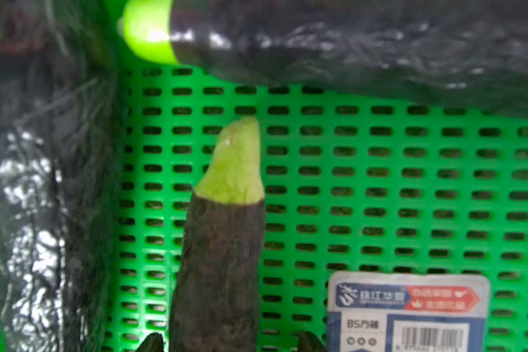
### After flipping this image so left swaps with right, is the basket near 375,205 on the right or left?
left

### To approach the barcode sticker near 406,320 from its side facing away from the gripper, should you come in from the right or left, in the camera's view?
right

